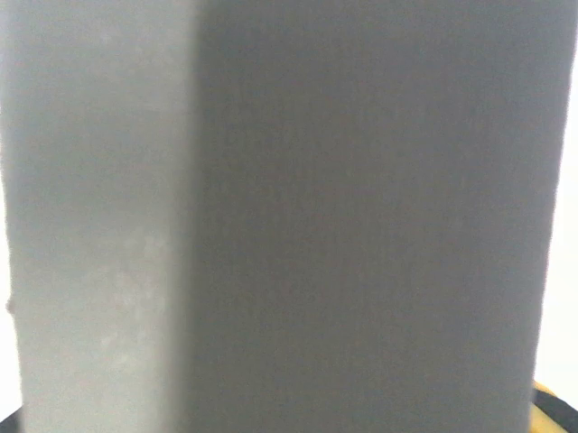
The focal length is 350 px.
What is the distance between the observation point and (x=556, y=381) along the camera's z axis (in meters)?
0.198
